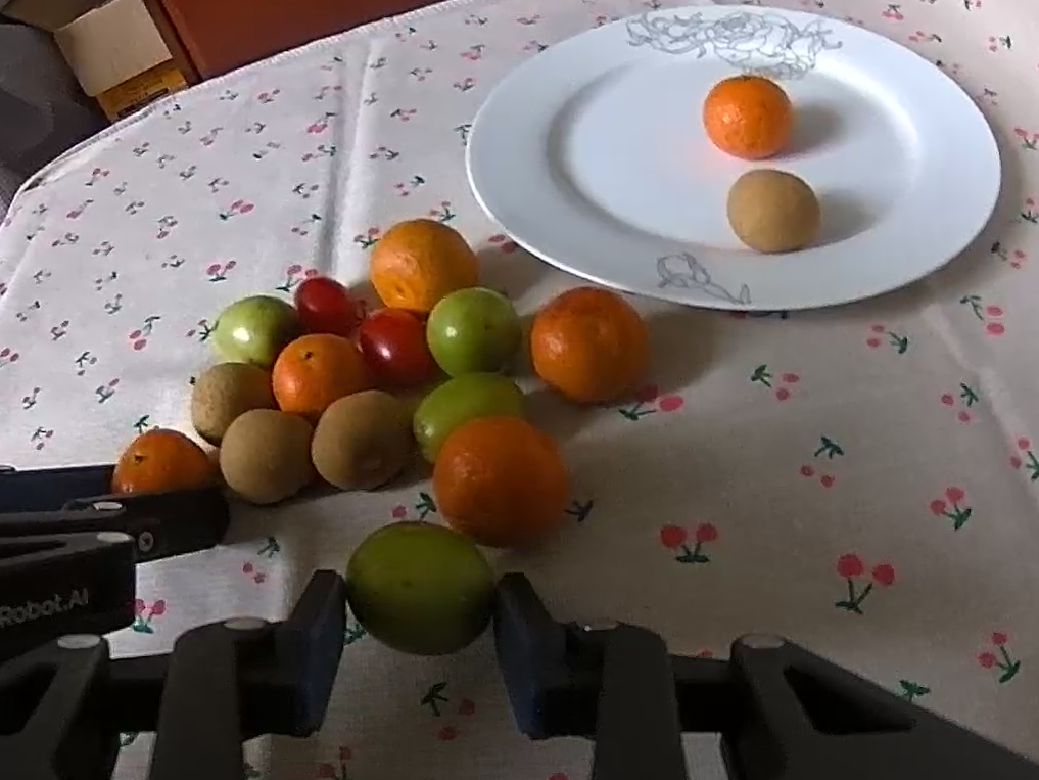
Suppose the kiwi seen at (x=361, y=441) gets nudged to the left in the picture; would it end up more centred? no
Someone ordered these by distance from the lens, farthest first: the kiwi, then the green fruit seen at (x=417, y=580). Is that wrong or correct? correct
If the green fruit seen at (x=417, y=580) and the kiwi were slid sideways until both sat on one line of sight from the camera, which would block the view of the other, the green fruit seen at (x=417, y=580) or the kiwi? the green fruit
